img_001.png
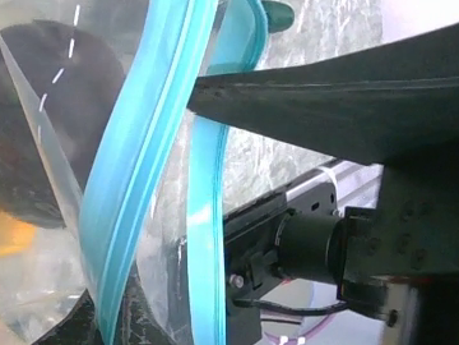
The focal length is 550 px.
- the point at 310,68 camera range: 15 centimetres.
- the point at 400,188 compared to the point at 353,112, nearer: The point at 353,112.
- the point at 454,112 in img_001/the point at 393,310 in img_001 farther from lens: The point at 393,310 in img_001.
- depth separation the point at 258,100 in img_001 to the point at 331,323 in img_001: 48 centimetres.
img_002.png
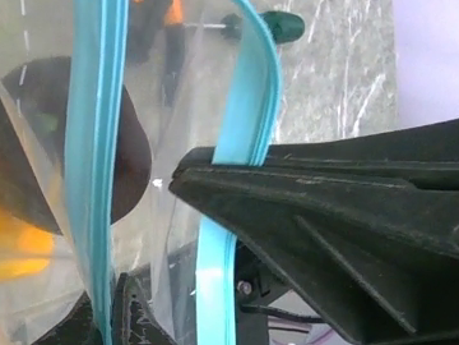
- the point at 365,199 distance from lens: 14 centimetres.
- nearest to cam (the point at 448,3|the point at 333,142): The point at 333,142.
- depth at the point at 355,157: 15 centimetres.
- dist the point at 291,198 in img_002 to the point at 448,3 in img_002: 62 centimetres.
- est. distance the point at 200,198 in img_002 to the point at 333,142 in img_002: 4 centimetres.
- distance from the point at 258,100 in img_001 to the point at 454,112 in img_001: 5 centimetres.
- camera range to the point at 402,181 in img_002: 14 centimetres.
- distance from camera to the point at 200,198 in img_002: 16 centimetres.
